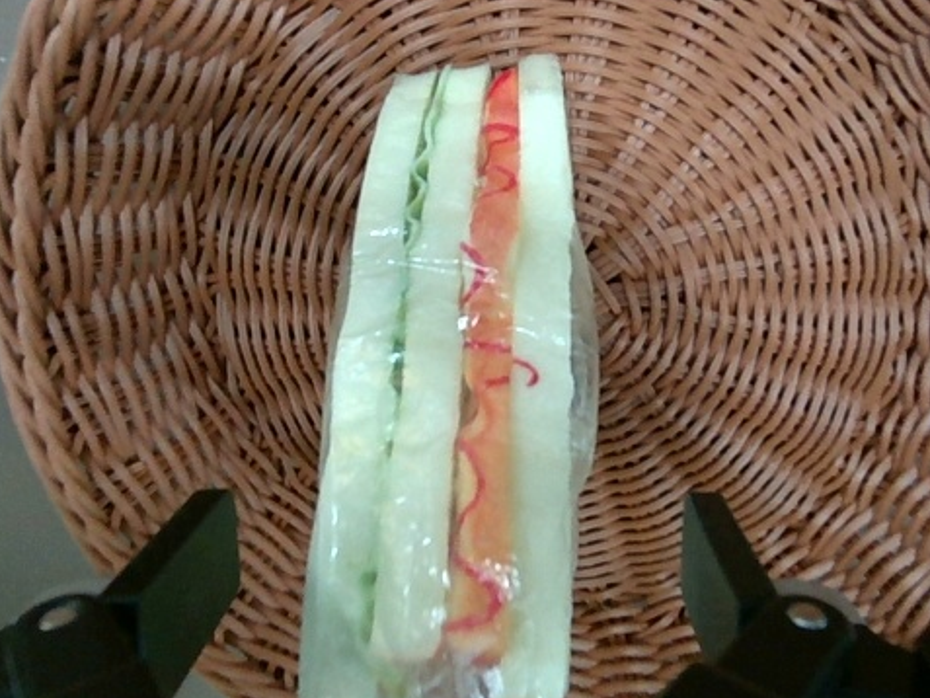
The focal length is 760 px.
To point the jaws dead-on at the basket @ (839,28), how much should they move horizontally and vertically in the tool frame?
0.10 m to the right, then 0.11 m up
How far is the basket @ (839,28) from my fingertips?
0.16 m
